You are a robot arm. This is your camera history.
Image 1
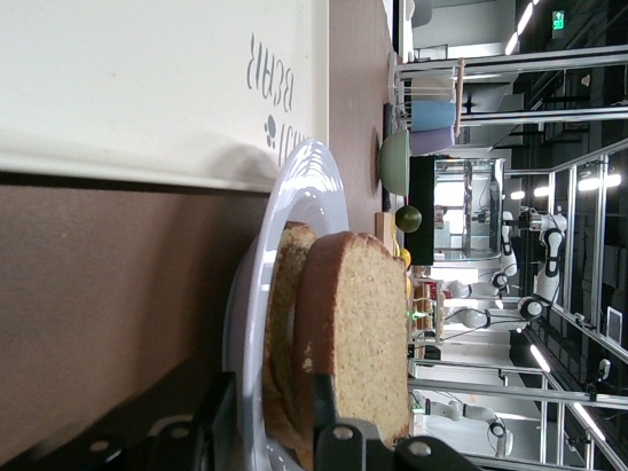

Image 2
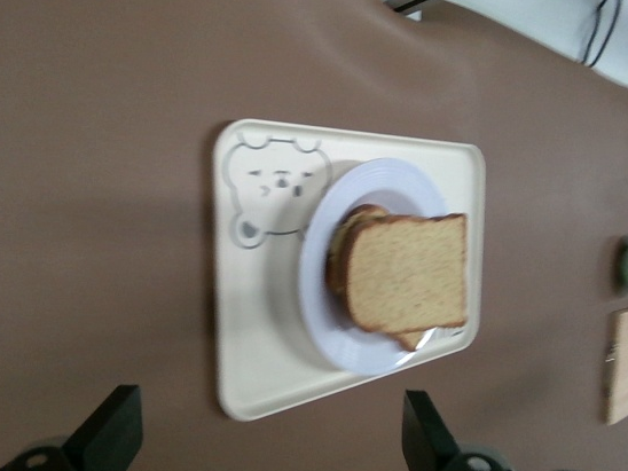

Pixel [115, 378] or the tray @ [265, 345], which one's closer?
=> Pixel [115, 378].
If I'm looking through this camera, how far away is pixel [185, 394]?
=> 36.8cm.
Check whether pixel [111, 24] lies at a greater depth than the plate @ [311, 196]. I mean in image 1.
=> No.
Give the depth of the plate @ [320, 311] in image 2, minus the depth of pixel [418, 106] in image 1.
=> -68.6cm.
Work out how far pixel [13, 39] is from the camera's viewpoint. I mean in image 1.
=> 9.8cm.
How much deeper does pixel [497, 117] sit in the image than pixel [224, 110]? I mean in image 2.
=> 24.9cm.
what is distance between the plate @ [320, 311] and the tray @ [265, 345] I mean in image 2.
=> 6.1cm.
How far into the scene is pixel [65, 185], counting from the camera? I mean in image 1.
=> 11.4cm.
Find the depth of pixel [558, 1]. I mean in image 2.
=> 71.0cm.
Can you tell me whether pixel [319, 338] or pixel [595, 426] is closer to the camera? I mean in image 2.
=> Pixel [319, 338].
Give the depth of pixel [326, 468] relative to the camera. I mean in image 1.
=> 9.6cm.
